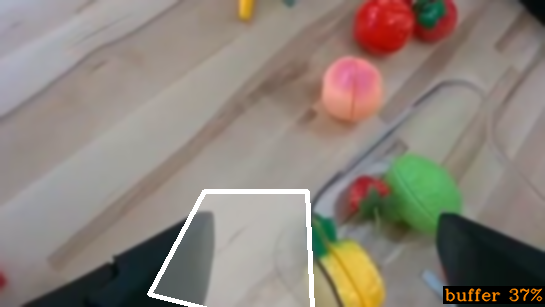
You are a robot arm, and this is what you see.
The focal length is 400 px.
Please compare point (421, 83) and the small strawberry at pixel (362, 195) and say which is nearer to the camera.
The nearer to the camera, of point (421, 83) and the small strawberry at pixel (362, 195), is the small strawberry at pixel (362, 195).
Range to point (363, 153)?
From the lens, point (363, 153) is about 34.6 centimetres away.
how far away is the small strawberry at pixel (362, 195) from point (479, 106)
The distance from point (479, 106) to the small strawberry at pixel (362, 195) is 18.8 centimetres.
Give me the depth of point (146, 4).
The camera depth at point (146, 4) is 34.1 centimetres.
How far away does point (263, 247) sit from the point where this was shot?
The range from the camera to point (263, 247) is 29.6 centimetres.
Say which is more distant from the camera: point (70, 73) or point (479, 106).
As for point (70, 73) and point (479, 106), the farther away is point (479, 106).
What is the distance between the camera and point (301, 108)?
The distance between the lens and point (301, 108) is 34.5 centimetres.
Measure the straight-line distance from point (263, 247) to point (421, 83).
Taking depth into account, point (263, 247) and point (421, 83) are 22.8 centimetres apart.
